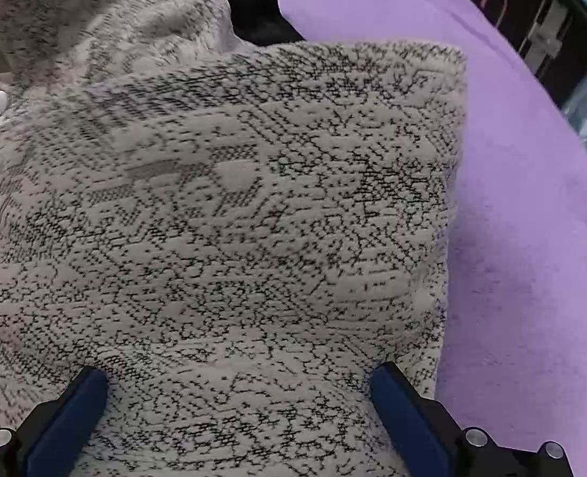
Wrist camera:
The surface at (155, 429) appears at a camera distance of 8.0 centimetres.
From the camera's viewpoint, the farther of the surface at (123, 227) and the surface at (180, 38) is the surface at (180, 38).
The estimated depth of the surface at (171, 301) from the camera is 9.7 centimetres.
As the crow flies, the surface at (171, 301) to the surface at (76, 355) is 4.3 centimetres.
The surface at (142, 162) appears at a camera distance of 8.9 centimetres.
